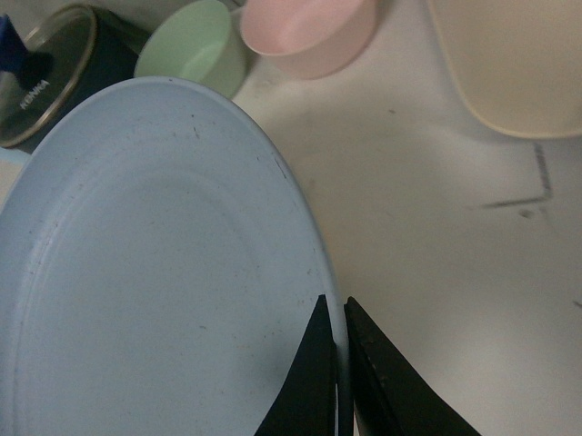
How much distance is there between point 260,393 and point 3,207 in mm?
167

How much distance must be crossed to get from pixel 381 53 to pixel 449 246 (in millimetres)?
168

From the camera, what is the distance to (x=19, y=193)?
0.185m

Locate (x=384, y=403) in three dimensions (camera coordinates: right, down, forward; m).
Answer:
(0.016, 0.032, 0.063)

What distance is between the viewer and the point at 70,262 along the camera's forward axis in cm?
18.6

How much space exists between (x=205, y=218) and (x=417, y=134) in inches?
6.71

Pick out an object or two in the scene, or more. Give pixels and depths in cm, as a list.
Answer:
- pink bowl [309, 31]: 32.7 cm
- light blue plate [155, 273]: 15.2 cm

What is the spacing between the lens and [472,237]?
207 mm

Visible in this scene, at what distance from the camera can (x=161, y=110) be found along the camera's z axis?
15.0 centimetres

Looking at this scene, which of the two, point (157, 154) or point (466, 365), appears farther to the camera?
point (466, 365)

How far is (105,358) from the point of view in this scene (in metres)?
0.162

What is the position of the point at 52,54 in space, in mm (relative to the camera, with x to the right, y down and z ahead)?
(-239, -168, 358)

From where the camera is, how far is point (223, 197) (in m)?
0.138

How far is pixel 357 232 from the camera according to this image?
0.805 feet

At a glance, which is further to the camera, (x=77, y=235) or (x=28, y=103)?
(x=28, y=103)

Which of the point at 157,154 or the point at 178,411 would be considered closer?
the point at 178,411

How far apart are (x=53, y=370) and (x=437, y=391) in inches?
7.76

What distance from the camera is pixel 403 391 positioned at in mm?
65
